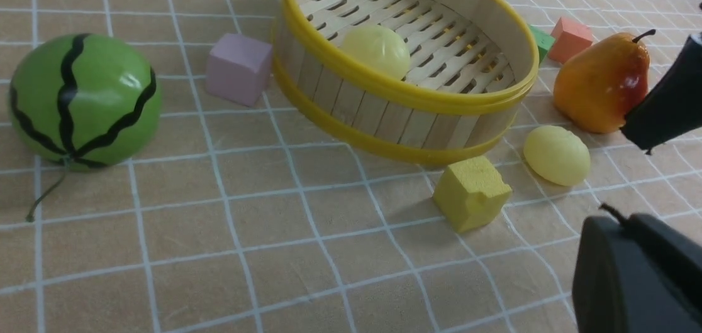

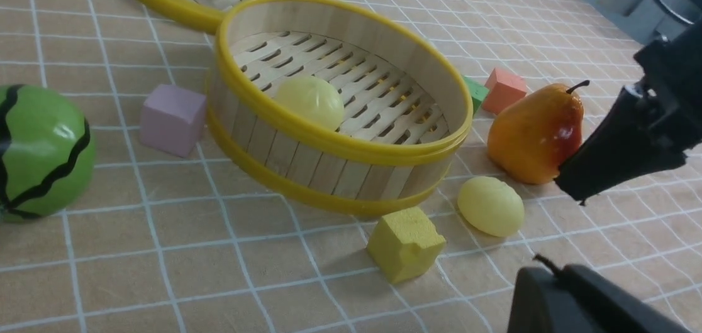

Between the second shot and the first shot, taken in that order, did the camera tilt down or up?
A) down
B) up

A

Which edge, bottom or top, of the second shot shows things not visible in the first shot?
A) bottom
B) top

B

